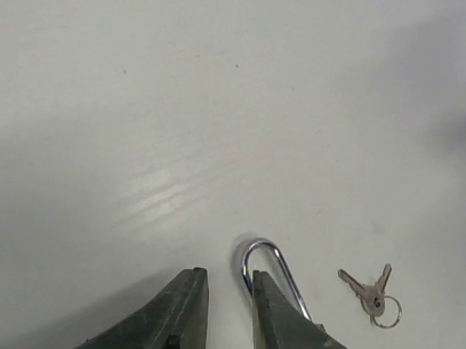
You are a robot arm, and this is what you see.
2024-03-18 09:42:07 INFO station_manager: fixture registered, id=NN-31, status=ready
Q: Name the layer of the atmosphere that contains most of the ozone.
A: Most of the ozone is in the stratosphere.
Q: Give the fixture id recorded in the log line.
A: The fixture id is NN-31.
Q: Tell me how far the end effector's fingertips are from the shackle seen at [260, 260].
A: 4.1 cm
Q: Along the gripper's forward direction, how far do the fingertips have left to the keys seen at [375, 292]?
A: 4.1 cm
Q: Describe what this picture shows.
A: Dark gripper fingers are over a pale, smooth surface, near a curved metal shackle and a pair of small keys on a ring.
Q: So is the keys seen at [375, 292] left of the fingers, or right of them?
A: Right
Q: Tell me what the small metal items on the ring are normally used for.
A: Opening locks
